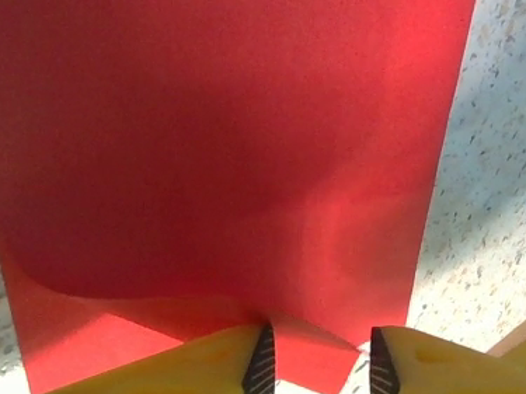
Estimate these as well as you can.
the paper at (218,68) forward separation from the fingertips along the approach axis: 2.1 centimetres
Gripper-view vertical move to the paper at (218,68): up
